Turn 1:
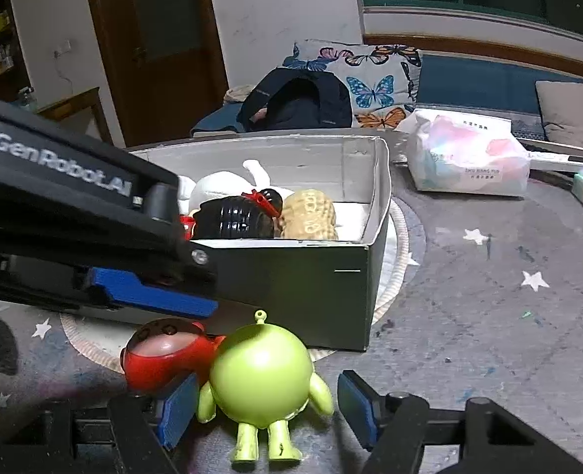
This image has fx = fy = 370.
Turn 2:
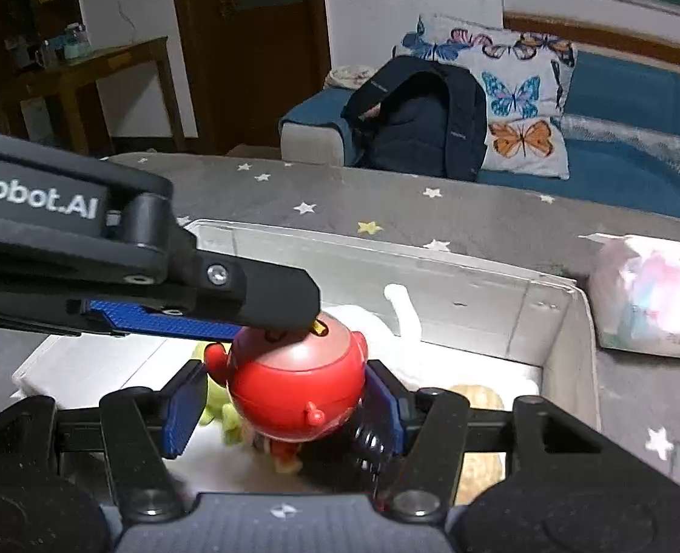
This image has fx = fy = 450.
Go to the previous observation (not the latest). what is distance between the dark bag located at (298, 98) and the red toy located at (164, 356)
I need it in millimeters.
approximately 1302 mm
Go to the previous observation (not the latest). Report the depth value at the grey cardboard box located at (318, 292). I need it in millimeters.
approximately 185 mm
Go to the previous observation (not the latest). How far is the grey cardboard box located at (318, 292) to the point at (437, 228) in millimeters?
approximately 169 mm
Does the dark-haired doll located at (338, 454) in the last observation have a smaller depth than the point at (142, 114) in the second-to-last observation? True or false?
true
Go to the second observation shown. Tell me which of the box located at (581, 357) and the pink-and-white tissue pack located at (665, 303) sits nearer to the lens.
the box
